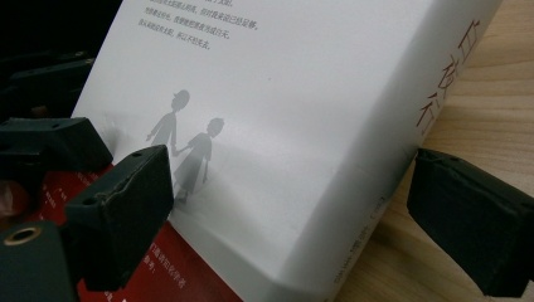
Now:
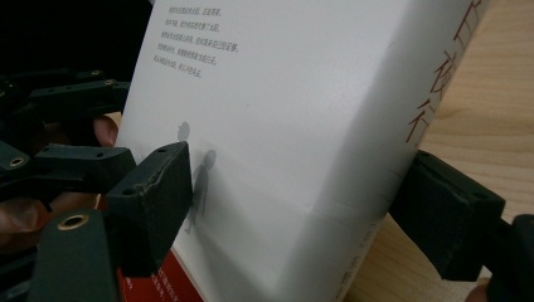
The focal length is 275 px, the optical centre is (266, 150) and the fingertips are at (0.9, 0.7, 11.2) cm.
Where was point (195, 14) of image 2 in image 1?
out of view
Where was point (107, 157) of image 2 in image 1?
[63, 128]
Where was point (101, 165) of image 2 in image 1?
[57, 137]
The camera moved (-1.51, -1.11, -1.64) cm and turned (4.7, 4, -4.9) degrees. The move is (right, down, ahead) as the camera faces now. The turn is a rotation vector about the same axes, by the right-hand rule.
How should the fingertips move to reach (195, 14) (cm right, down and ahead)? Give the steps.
In image 1: out of view, so can't triangulate
Estimated depth ≈ 11.4 cm
Right of the camera = (x - centre x) · depth / focal length = (195 - 266) · 11.4 / 275 = -2.9 cm
Down from the camera = (y - centre y) · depth / focal length = (14 - 150) · 11.4 / 275 = -5.6 cm
Offset = (right, down, depth) - fingertips = (-2.9, -5.6, 11.4) - (0.9, 0.7, 11.2) = (-3.8, -6.3, 0.2) cm
Between the fingers? no
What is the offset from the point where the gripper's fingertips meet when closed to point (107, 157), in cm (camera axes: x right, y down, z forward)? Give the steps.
In image 1: (63, 128)
Lens distortion: small
Corrected for the turn = (63, 128) rotated by (-4.7, -4, 4.9) degrees = (35, 131)
Disparity in x = 35 - 107 = -72 px
Pixels from centre = 35 - 266 = -231 px
Depth = (focal length · move right - pixels from centre · move ahead) / disparity = (275 · (-1.51) - (-231) · (-1.64)) / (-72) = (-415.25 - 378.84) / (-72) = -794.09 / (-72) = 11.0 cm
Right of the camera = (x - centre x) · depth / focal length = (107 - 266) · 11.0 / 275 = -6.4 cm
Down from the camera = (y - centre y) · depth / focal length = (157 - 150) · 11.0 / 275 = 0.3 cm
Offset = (right, down, depth) - fingertips = (-6.4, 0.3, 11.0) - (0.9, 0.7, 11.2) = (-7.3, -0.4, -0.2) cm
Between the fingers? no
